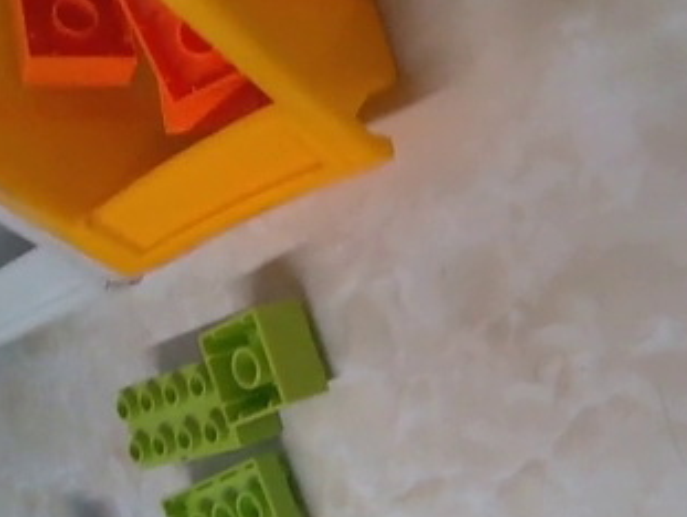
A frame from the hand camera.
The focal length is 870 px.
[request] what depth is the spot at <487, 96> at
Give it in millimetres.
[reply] 229 mm
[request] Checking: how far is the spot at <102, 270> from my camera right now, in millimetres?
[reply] 295 mm
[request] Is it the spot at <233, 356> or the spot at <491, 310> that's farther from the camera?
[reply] the spot at <233, 356>
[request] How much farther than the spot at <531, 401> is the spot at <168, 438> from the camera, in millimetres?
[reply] 82 mm
